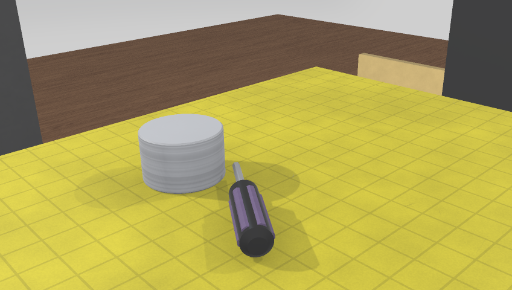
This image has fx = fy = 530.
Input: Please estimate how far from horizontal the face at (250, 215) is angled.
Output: 9°.
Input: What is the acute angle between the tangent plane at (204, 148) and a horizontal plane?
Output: 90°.
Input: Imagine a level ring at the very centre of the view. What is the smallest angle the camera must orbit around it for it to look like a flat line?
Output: 23°.
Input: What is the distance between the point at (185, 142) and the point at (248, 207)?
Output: 55 millimeters.
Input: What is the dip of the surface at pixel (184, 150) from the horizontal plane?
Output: 90°.
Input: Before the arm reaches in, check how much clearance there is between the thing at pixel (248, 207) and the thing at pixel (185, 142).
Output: 5 millimeters.
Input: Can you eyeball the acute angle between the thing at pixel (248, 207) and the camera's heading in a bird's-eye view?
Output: 8°.
